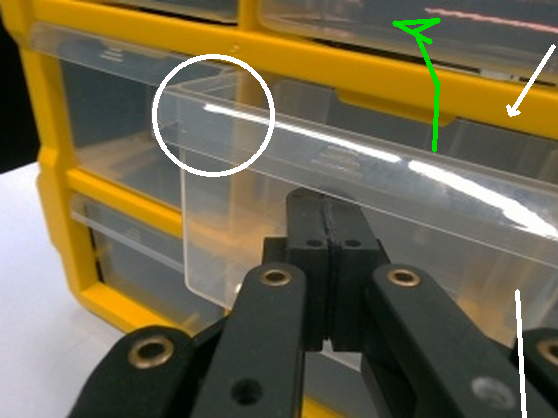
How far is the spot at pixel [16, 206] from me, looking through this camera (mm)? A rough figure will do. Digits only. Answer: 398
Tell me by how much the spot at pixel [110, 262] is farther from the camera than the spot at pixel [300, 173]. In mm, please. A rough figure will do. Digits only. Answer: 172
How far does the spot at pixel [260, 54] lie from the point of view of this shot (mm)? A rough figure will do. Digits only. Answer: 140
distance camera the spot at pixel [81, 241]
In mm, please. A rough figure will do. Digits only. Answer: 260
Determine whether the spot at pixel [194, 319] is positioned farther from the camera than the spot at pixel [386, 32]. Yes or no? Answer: Yes
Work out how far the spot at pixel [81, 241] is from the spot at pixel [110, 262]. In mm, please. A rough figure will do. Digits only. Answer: 24
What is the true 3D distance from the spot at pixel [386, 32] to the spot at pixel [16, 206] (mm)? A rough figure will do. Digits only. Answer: 418
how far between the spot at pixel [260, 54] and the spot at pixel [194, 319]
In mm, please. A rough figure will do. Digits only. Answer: 171
